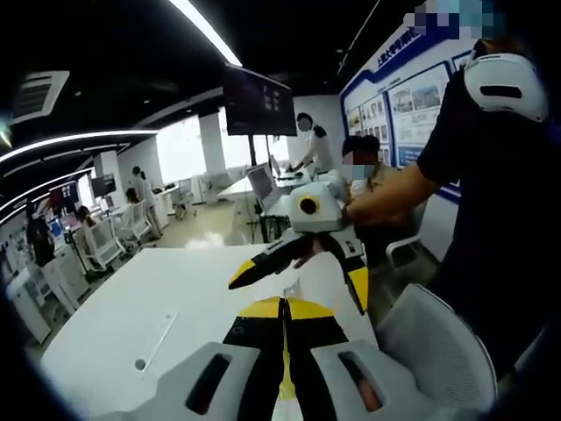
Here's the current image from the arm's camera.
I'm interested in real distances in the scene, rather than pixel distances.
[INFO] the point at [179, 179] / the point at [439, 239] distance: 608cm
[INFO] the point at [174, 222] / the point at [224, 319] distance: 442cm
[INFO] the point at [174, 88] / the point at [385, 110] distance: 384cm
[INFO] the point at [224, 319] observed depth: 45cm
